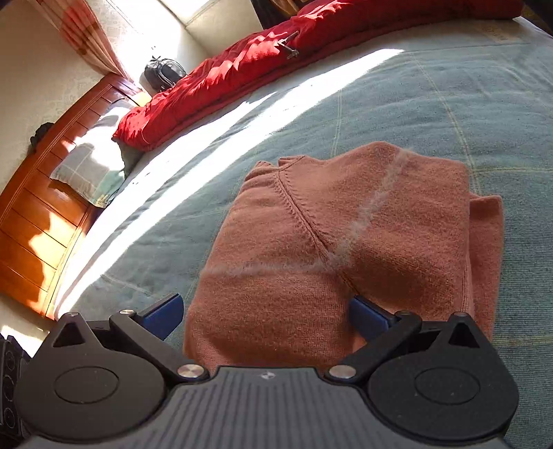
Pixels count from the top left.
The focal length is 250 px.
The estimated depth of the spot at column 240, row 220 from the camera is 9.8 inches.
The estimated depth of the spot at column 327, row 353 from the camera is 5.2 inches.
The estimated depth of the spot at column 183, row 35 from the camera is 73.9 inches.
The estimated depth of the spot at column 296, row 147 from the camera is 14.4 inches.
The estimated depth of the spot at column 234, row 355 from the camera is 6.7 inches.
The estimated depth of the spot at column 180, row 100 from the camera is 34.2 inches.
